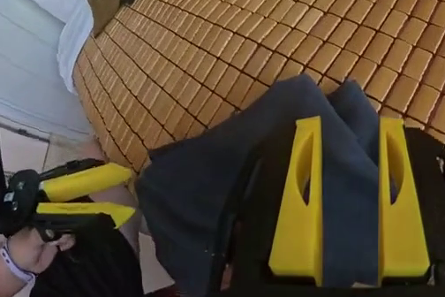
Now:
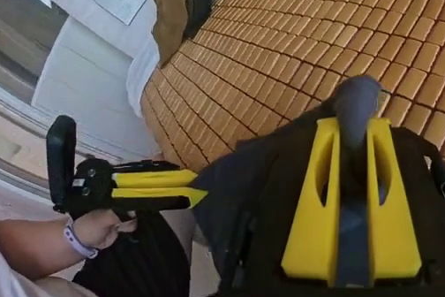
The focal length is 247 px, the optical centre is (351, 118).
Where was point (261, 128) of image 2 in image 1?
[212, 120]
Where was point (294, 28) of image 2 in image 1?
[250, 4]
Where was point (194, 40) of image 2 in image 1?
[133, 6]
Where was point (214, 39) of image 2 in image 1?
[155, 7]
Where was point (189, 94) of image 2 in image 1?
[125, 71]
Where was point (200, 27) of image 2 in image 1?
out of view
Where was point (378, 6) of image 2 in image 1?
out of view
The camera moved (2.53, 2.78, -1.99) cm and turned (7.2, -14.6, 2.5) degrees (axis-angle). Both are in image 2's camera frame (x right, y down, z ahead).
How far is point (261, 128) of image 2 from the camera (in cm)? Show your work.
In image 1: (212, 120)
Lens distortion: too large to triangulate
Estimated depth ≈ 29.5 cm
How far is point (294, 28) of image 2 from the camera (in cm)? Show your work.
In image 1: (250, 4)
Lens distortion: too large to triangulate
Estimated depth ≈ 35.0 cm
